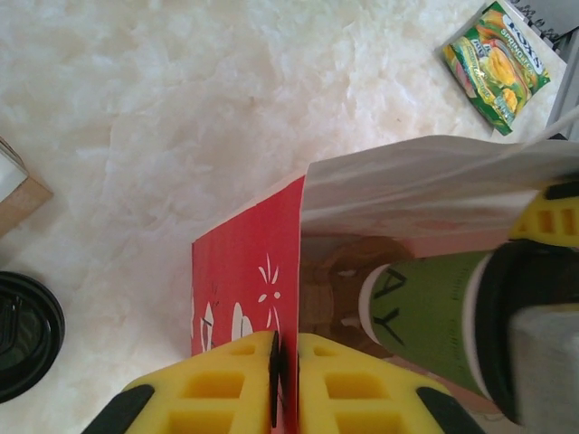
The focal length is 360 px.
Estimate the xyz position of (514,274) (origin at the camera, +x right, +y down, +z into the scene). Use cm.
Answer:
(9.9, 2.3, 15.1)

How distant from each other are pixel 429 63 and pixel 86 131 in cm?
40.2

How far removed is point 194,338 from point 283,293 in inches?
8.83

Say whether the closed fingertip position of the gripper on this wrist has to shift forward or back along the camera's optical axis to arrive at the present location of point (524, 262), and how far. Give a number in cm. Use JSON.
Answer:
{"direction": "forward", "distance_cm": 6.0}

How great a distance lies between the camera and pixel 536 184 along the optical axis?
153 mm

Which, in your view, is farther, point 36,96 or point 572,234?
point 36,96

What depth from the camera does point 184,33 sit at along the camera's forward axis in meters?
0.345

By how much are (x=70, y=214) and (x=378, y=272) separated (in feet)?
0.819

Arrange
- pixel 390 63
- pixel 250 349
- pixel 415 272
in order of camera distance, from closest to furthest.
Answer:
pixel 250 349, pixel 415 272, pixel 390 63

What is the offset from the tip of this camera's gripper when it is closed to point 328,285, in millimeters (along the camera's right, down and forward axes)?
(40, 25, 231)

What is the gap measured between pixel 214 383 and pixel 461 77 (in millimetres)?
492

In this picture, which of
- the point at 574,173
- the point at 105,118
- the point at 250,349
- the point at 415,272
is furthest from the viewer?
the point at 105,118

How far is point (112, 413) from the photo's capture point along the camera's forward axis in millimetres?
57

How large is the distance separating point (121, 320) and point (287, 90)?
27.2 cm

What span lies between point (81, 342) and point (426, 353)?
0.257 m

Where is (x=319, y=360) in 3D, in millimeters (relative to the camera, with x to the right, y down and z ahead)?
(8, 29, 74)

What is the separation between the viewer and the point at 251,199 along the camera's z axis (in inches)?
13.64

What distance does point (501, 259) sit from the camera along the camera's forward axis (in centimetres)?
15.6

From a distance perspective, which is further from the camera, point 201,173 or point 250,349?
point 201,173

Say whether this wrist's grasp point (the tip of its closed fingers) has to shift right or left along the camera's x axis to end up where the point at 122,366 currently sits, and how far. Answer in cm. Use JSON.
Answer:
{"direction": "left", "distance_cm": 13.3}

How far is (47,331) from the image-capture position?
252 millimetres

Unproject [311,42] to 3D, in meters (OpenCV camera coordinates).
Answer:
(0.031, -0.197, 0.393)

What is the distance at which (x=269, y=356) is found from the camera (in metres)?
0.077

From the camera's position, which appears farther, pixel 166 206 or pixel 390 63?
pixel 390 63

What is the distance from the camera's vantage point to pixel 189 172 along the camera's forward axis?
0.329m

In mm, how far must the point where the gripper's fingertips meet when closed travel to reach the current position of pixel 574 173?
130

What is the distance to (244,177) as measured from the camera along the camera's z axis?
0.347 metres
